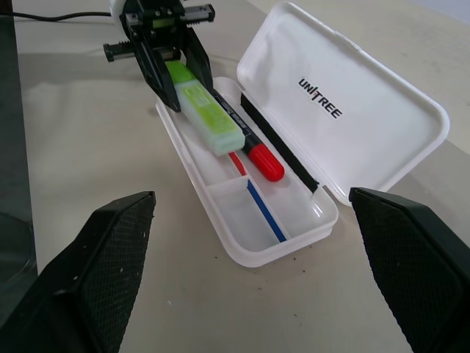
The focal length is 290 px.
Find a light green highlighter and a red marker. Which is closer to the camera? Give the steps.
Light green highlighter: pixel (219, 132), depth: about 21.5 cm
Red marker: pixel (257, 151), depth: about 24.6 cm
Comparison: 21.5 < 24.6
Closer: light green highlighter
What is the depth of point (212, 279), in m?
0.191
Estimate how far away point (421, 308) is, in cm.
6.6
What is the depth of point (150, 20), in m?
0.229
